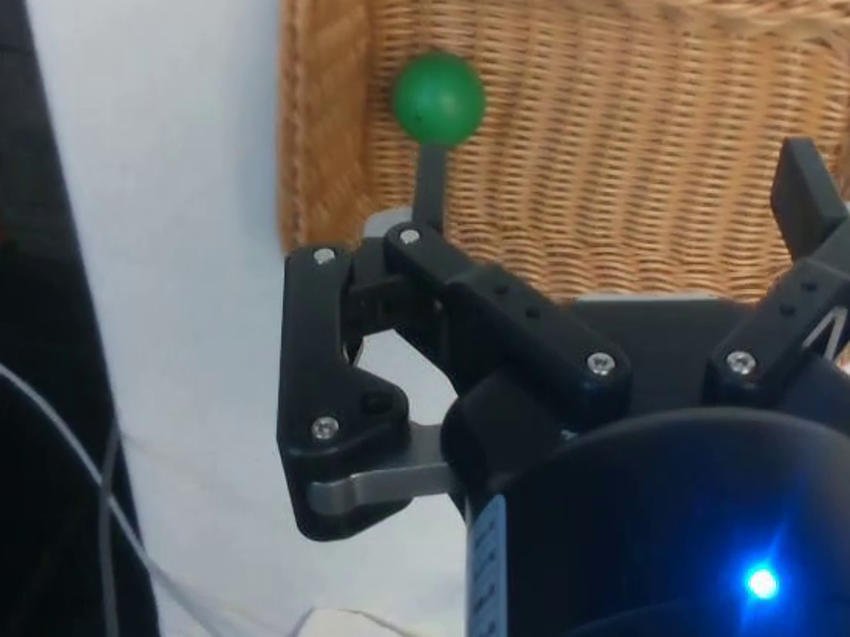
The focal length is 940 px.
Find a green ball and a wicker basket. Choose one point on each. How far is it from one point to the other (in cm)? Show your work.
Green ball: pixel (438, 101), depth ≈ 42.6 cm
Wicker basket: pixel (651, 87), depth ≈ 45.6 cm
Difference in the image plane ≈ 10.2 cm
Depth difference = 45.6 − 42.6 = 3.0 cm
Straight-line distance = √(difference in the image plane² + depth difference²) = √(10.2² + 3.0²) = 10.6 cm
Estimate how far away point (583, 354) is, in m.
0.136
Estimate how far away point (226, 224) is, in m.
0.536
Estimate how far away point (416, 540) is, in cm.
68.2
